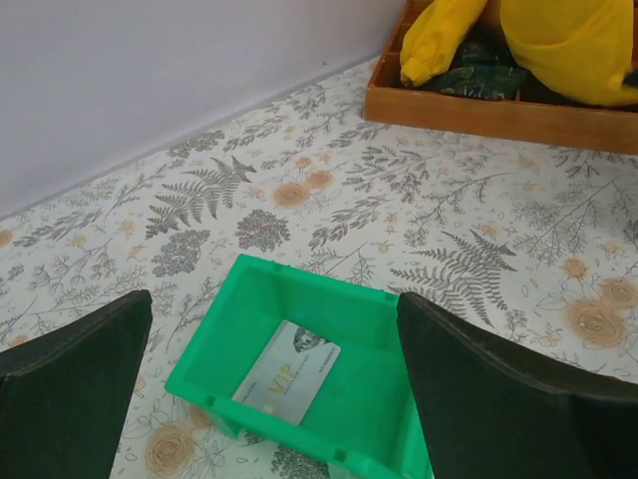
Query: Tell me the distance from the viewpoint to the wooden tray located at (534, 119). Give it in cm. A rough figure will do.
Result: About 50 centimeters.
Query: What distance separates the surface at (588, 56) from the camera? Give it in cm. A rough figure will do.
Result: About 45 centimeters.
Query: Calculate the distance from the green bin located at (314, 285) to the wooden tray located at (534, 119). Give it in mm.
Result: About 348 millimeters.
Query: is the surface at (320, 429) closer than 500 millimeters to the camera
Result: Yep.
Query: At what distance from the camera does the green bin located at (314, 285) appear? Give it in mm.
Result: About 324 millimeters.
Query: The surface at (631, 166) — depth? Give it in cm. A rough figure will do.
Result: About 49 centimeters.
